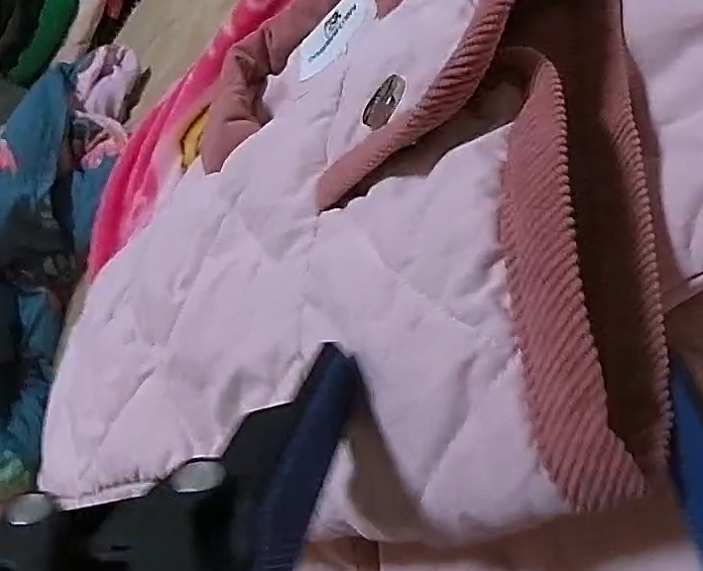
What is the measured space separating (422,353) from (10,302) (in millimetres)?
897

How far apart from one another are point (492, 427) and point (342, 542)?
123 mm

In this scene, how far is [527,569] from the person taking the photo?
139mm

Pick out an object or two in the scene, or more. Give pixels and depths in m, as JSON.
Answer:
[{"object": "ribbed cuff", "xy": [563, 307], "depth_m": 0.092}]

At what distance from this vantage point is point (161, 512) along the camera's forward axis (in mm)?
77

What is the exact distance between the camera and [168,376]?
210 mm

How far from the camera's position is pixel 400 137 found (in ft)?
0.458

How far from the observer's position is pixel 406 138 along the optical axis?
0.139 metres

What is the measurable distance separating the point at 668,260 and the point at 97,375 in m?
0.247

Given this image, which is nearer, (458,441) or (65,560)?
(65,560)

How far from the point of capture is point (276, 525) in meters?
0.082

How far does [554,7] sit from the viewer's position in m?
0.133

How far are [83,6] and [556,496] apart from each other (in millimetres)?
2119

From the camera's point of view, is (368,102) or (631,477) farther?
(368,102)

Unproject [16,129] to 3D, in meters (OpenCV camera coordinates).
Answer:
(-0.547, -0.218, 0.839)

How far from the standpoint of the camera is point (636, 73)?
13.4 cm

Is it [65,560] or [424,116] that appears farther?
[424,116]

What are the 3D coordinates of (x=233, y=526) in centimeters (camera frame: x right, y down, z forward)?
(-1.8, 3.3, 7.9)
